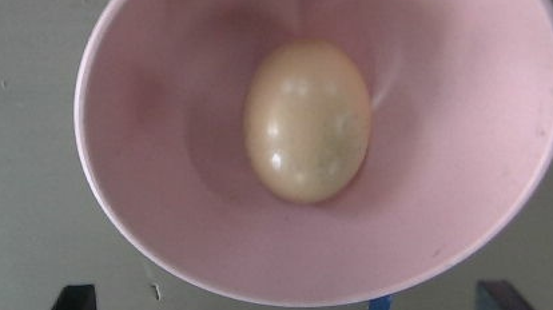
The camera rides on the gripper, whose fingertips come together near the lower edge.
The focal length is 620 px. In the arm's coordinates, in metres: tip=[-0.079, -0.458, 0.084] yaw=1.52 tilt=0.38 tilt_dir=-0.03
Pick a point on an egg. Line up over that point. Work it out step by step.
Egg: pixel (307, 120)
Spot straight below the gripper: (269, 181)
Gap right in the picture ≈ 0.012 m
Gap up in the picture ≈ 0.024 m
Picture right, in the arm's axes = (cos(yaw), sin(yaw)) = (cos(1.52), sin(1.52)) = (0.051, 0.999)
Picture up, in the arm's axes = (-sin(yaw), cos(yaw)) = (-0.999, 0.051)
Move = gap right · picture right + gap up · picture up = 0.012 · (0.051, 0.999) + 0.024 · (-0.999, 0.051) = (-0.023, 0.013) m
Goal = tip + move = (-0.079, -0.458) + (-0.023, 0.013) = (-0.102, -0.445) m
Distance to move = √((-0.023)² + 0.013²) = 0.026 m
Lined up before the move (within 0.02 m)? 0.026 ≥ 0.02, so no
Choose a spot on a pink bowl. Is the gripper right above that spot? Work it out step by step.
Pink bowl: pixel (151, 87)
Spot straight below the gripper: (269, 181)
Gap right in the picture ≈ -0.038 m
Gap up in the picture ≈ 0.030 m
Picture right, in the arm's axes = (cos(yaw), sin(yaw)) = (cos(1.52), sin(1.52)) = (0.051, 0.999)
Picture up, in the arm's axes = (-sin(yaw), cos(yaw)) = (-0.999, 0.051)
Move = gap right · picture right + gap up · picture up = -0.038 · (0.051, 0.999) + 0.030 · (-0.999, 0.051) = (-0.032, -0.036) m
Goal = tip + move = (-0.079, -0.458) + (-0.032, -0.036) = (-0.111, -0.494) m
Distance to move = √((-0.032)² + (-0.036)²) = 0.048 m
Lined up (within 0.02 m)? 0.048 ≥ 0.02, so no
